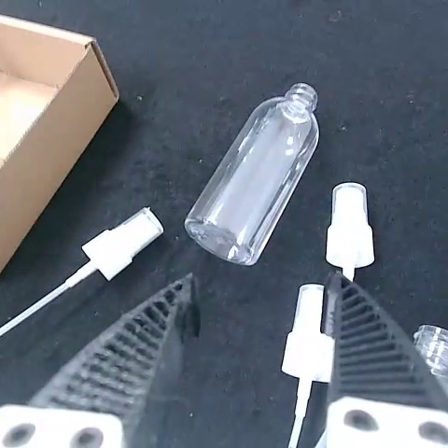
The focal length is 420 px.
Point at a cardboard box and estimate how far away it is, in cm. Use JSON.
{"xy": [28, 156], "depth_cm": 22.2}
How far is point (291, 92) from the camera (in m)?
0.24
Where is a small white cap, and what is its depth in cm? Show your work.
Position in the image: (111, 251)
Opposite edges: (93, 265), (154, 215)
Apparent size = √((154 − 93)² + (265 − 215)²) = 79 px
Physical size ≈ 4.1 cm
Distance from the camera = focal length × physical size ÷ apparent size = 420 × 4.1 ÷ 79 = 21.8 cm
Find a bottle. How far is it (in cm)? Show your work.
Position in the image: (231, 221)
Opposite edges: (228, 152), (295, 187)
Apparent size = √((295 − 228)² + (187 − 152)²) = 76 px
Physical size ≈ 4.0 cm
Distance from the camera = focal length × physical size ÷ apparent size = 420 × 4.0 ÷ 76 = 22.1 cm
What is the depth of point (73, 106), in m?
0.24
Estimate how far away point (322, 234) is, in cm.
22.4
